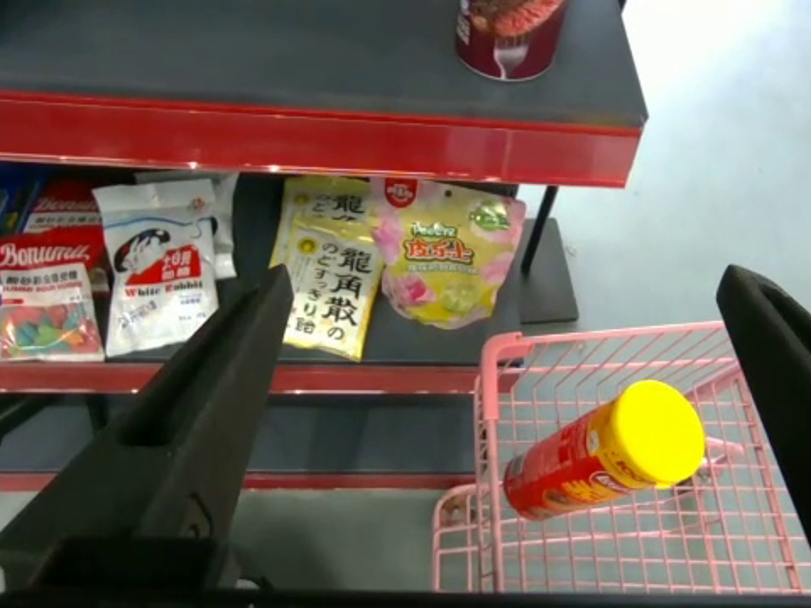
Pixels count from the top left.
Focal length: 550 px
[INFO] the red can at <607, 455> - width: 6.3 centimetres.
[INFO] viewer distance to the red can at <607, 455>: 37.6 centimetres.
